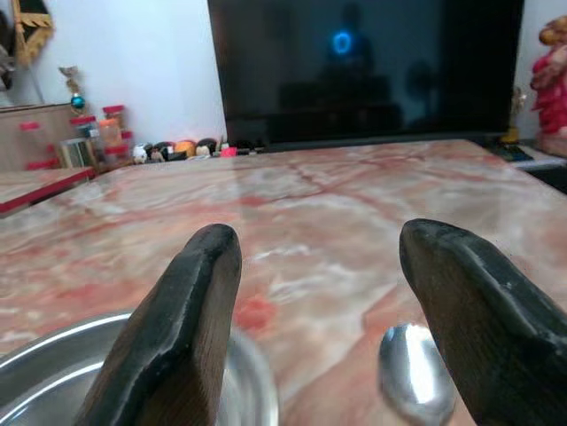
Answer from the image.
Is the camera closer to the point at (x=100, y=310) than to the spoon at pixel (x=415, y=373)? no
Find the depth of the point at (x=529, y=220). around 39.8 centimetres
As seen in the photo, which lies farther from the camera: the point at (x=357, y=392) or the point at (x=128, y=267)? the point at (x=128, y=267)
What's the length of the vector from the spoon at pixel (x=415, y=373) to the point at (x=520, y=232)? around 25.8 centimetres
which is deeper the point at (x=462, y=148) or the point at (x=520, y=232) the point at (x=462, y=148)
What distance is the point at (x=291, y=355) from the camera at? around 24.8 centimetres
